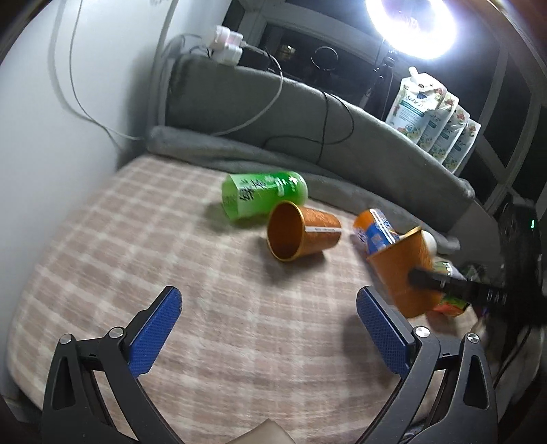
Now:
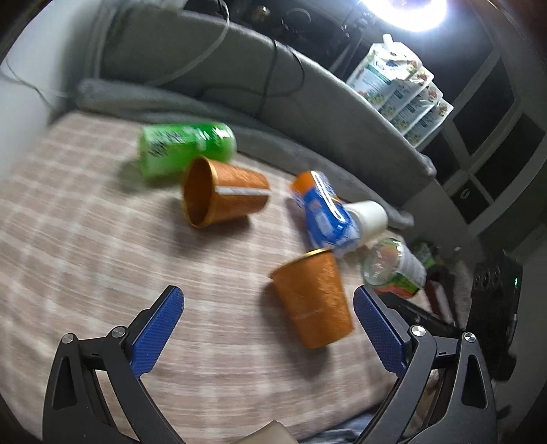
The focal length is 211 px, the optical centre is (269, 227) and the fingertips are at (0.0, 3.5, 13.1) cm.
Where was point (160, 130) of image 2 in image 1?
[245, 178]
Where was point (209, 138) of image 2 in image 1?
[286, 185]
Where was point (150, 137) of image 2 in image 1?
[239, 184]
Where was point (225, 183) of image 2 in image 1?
[310, 223]
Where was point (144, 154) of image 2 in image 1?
[229, 198]
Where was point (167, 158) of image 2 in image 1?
[252, 202]
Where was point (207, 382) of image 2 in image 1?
[298, 388]
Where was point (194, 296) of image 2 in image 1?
[286, 317]
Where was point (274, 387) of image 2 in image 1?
[352, 392]
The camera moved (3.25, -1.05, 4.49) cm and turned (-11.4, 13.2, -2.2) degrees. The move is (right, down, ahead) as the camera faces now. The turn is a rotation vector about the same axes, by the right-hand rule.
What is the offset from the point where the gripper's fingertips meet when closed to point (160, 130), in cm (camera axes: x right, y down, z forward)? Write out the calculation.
Match in image 1: (245, 178)
Lens distortion: too large to triangulate
Depth ~ 18.9 cm
Right of the camera ~ -11.8 cm
Down from the camera ~ -10.4 cm
From the fingertips = (right, down, depth) - fingertips = (-11.8, -10.4, 18.9) - (0.0, 3.5, 13.1) = (-11.8, -13.9, 5.8) cm
Is that point where the fingertips would close? no
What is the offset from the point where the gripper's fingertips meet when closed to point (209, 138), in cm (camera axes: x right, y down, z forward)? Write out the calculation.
Match in image 1: (286, 185)
Lens distortion: too large to triangulate
Depth ~ 22.4 cm
Right of the camera ~ -7.0 cm
Down from the camera ~ -10.3 cm
From the fingertips = (right, down, depth) - fingertips = (-7.0, -10.3, 22.4) - (0.0, 3.5, 13.1) = (-7.0, -13.8, 9.3) cm
Is that point where the fingertips would close? no
